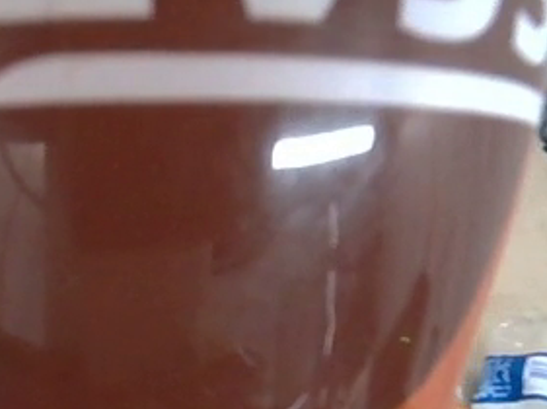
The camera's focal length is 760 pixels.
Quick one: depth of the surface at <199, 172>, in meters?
0.043 meters.
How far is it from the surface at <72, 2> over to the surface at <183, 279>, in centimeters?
1.6 centimeters.
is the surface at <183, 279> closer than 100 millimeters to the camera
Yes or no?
Yes.
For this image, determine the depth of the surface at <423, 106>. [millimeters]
49 millimeters.
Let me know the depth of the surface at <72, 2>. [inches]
1.6 inches.
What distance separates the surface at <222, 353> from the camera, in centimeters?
4.5 centimeters.
